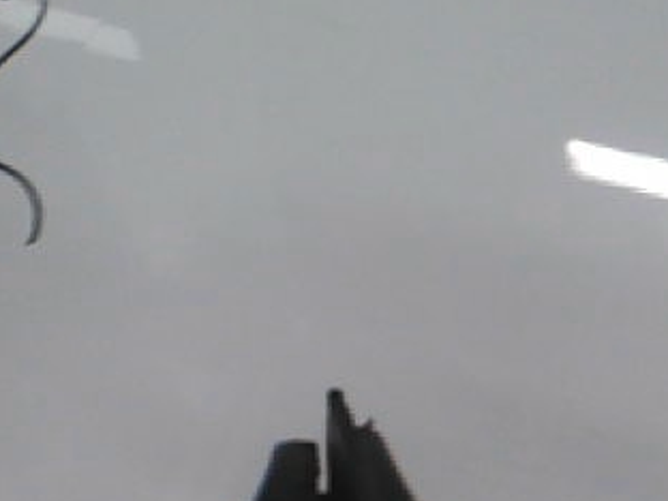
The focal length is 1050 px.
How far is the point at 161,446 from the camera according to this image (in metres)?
0.37

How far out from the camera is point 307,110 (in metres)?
0.36

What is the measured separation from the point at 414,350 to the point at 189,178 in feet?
0.33

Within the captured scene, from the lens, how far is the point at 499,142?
1.109ft

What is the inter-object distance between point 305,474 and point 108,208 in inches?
11.37

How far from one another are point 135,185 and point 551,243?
5.80 inches

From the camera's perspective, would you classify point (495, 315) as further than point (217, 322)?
No

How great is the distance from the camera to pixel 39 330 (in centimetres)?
38.6

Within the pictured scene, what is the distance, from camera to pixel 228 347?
0.36 m

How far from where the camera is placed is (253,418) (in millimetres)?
362

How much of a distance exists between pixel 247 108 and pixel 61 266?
0.300 ft

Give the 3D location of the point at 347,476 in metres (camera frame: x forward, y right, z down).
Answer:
(0.103, 0.001, 0.022)

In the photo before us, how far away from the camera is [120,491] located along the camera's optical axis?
1.236 ft

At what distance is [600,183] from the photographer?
0.33m

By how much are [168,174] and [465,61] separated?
112 millimetres

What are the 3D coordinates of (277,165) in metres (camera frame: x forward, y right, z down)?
(0.360, -0.019, -0.029)

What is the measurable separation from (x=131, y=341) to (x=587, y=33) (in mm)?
187

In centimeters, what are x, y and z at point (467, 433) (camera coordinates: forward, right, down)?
(34.2, 4.3, 5.9)

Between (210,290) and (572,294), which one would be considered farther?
(210,290)

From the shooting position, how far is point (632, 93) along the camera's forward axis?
0.33 meters

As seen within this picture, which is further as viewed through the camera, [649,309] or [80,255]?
[80,255]
